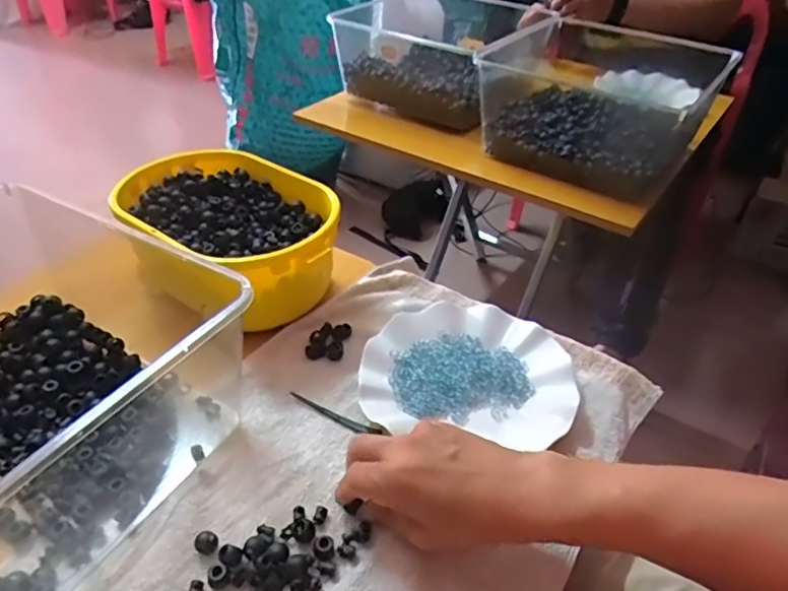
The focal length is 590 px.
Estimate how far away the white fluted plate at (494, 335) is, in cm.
52.9
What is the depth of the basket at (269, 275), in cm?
60.4
